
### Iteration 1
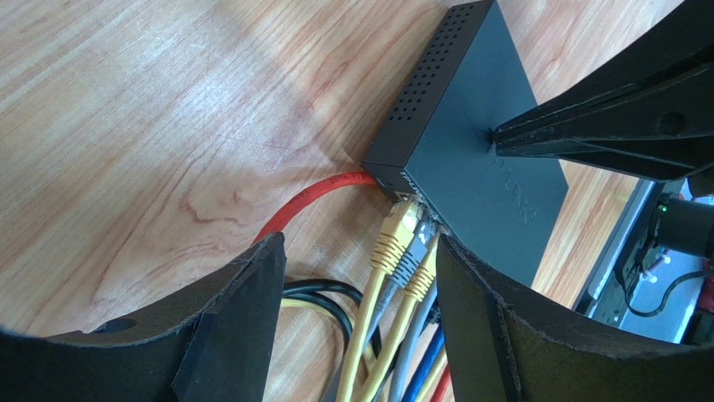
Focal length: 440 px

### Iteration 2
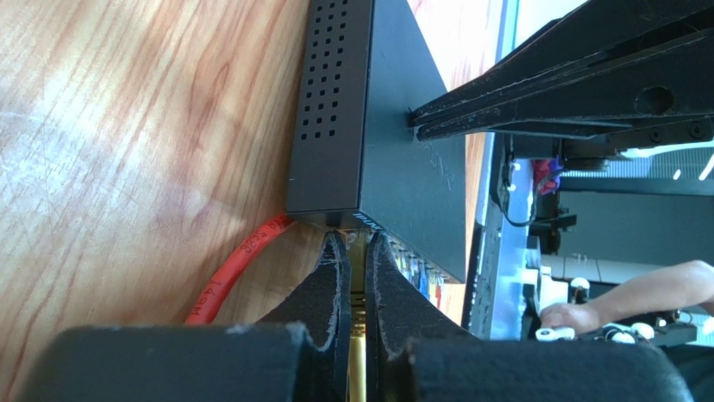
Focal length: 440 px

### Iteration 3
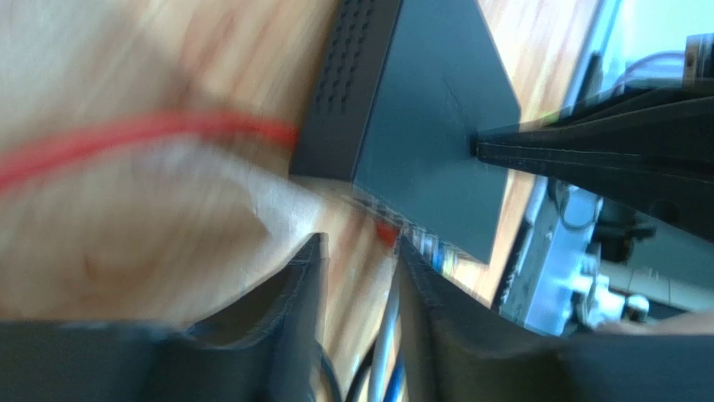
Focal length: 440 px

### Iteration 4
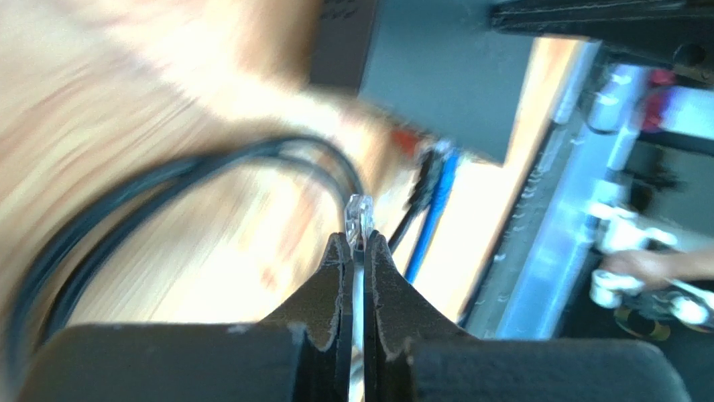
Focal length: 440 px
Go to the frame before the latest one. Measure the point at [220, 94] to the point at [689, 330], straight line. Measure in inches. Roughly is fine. ~42 inches
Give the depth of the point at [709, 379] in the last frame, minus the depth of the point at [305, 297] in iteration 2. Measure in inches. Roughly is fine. 29 inches
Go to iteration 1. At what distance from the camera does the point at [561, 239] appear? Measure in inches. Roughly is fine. ~15 inches
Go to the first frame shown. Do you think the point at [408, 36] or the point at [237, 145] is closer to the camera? the point at [237, 145]
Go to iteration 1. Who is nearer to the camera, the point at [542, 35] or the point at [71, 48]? the point at [71, 48]
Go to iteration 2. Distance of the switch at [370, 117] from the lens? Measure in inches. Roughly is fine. ~5 inches
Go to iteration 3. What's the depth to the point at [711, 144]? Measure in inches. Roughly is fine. ~5 inches
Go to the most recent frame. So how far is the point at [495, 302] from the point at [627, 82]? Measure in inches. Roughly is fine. ~16 inches
